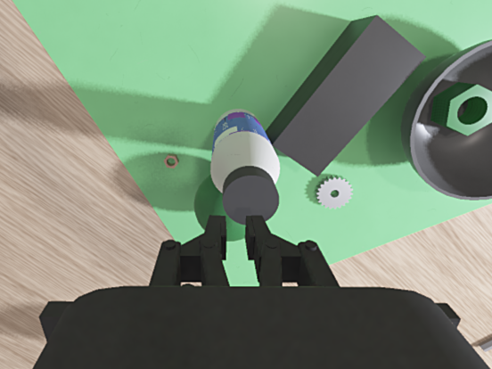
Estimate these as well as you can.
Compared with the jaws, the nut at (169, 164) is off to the left.
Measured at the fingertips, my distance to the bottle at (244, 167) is 3.5 cm.
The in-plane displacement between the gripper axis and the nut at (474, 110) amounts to 22.2 cm to the right and 2.4 cm up.
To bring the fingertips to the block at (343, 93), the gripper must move 9.1 cm to the right, 4.3 cm up and 11.0 cm forward.
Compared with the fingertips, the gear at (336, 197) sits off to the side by 11.5 cm to the right.
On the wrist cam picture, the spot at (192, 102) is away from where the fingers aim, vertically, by 2.6 cm up.
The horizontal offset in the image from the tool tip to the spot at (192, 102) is 3.2 cm to the left.
